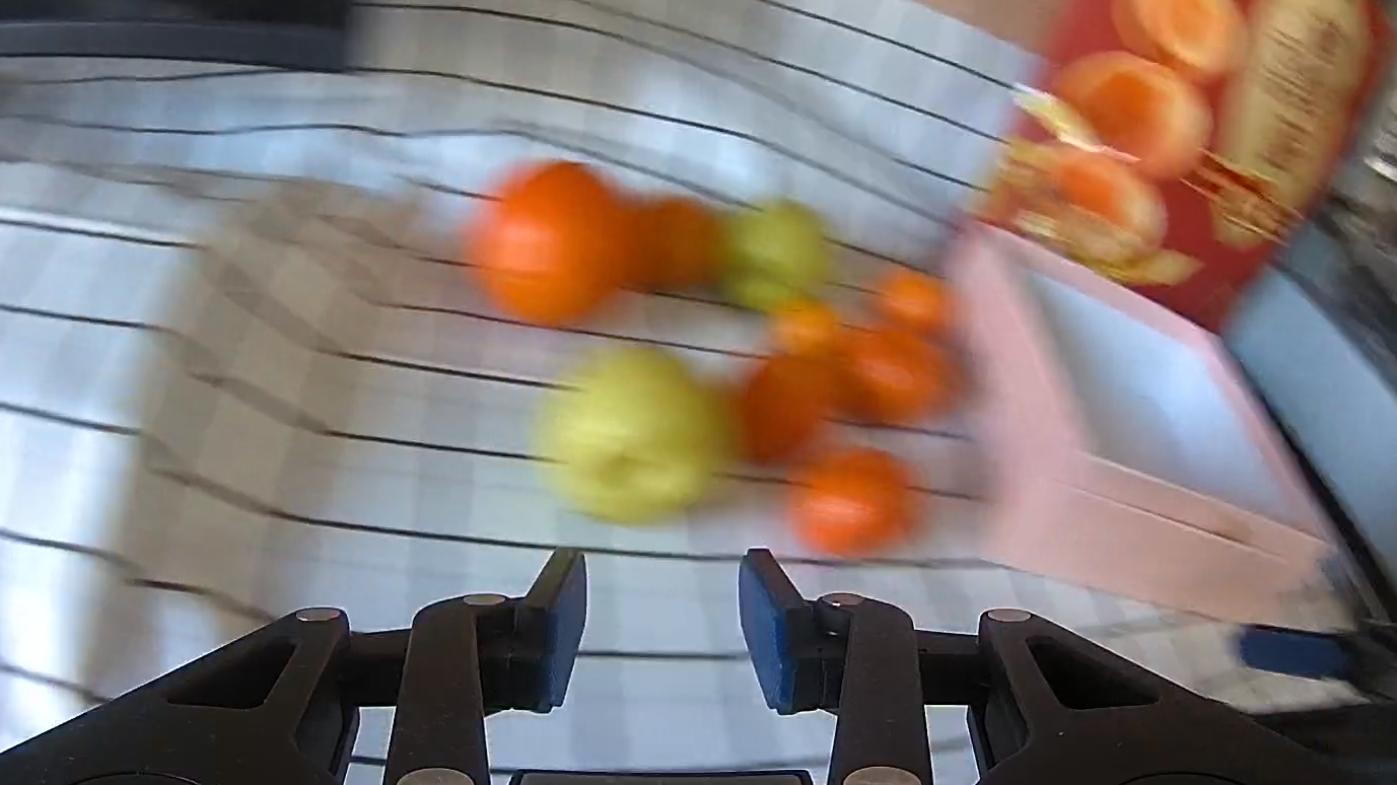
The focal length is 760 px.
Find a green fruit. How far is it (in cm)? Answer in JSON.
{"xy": [776, 252], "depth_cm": 35.2}
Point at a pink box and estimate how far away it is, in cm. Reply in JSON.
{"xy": [1109, 494], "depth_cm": 26.1}
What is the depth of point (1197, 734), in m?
0.057
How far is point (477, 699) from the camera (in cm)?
7.5
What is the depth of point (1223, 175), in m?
0.375
